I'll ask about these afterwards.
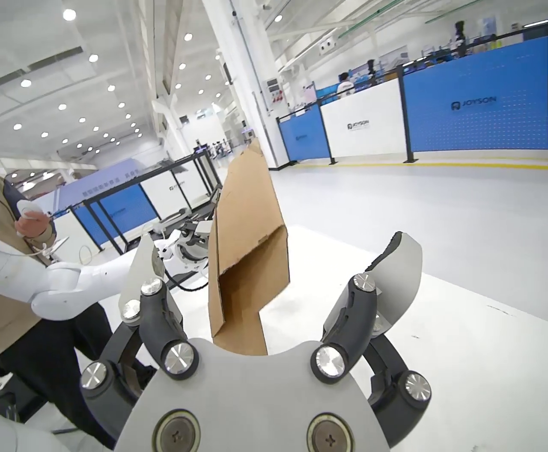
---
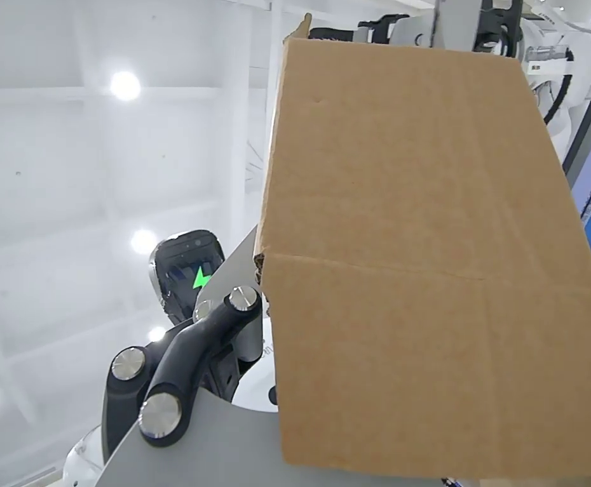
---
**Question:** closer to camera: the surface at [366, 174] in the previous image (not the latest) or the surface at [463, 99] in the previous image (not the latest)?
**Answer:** the surface at [463, 99] in the previous image (not the latest)

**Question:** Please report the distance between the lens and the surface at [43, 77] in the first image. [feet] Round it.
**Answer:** 10 feet

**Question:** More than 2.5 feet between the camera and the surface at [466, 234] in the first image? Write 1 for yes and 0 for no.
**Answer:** 1

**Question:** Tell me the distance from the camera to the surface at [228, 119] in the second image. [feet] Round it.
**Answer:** 10 feet

